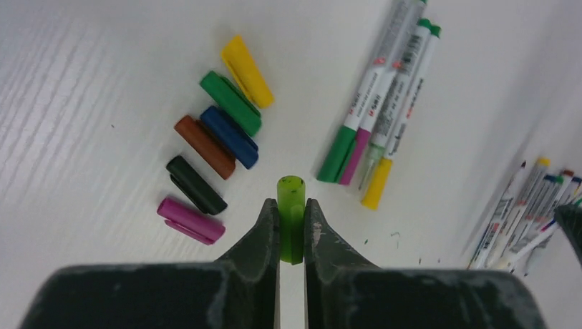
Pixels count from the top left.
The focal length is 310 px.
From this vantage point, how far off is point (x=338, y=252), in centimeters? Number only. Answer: 8.5
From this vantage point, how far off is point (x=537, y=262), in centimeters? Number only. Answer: 36.6
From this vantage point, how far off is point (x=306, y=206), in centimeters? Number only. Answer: 13.0
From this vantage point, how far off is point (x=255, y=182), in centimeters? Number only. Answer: 20.0
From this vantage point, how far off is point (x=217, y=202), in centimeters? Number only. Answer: 18.5
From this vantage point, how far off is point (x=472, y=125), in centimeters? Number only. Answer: 26.3
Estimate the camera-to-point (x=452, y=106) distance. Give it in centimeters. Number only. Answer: 24.9
